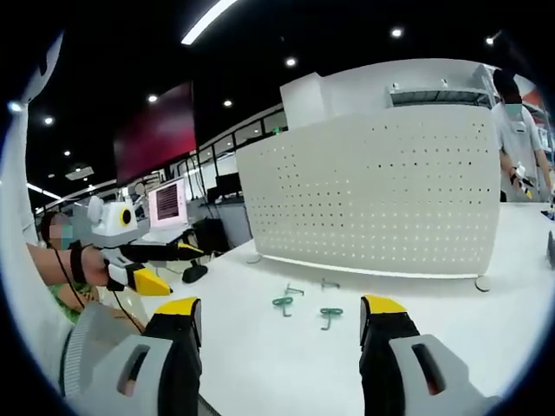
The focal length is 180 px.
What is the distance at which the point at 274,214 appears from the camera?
540 mm

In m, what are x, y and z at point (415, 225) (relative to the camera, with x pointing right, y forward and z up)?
(0.284, 0.309, -0.024)

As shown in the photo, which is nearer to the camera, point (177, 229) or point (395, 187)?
point (395, 187)

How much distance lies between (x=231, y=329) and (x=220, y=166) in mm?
5431

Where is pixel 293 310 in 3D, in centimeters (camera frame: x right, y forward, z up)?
(2.7, 34.2, -20.0)

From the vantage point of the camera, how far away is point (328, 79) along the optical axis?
235.1 centimetres

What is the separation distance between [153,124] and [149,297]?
2.375 feet

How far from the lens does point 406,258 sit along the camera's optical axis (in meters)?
0.338

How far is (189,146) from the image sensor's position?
62.0 centimetres

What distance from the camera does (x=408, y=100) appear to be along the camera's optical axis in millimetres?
1604

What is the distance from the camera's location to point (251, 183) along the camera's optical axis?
0.559 meters

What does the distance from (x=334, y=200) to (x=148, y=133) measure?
841mm

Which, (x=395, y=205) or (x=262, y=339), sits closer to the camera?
(x=262, y=339)

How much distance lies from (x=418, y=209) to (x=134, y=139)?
3.674 feet

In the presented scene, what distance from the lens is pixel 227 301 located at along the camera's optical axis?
40.6 cm

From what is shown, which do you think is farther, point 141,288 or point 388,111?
point 388,111

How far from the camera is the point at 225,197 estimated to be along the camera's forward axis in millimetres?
2902
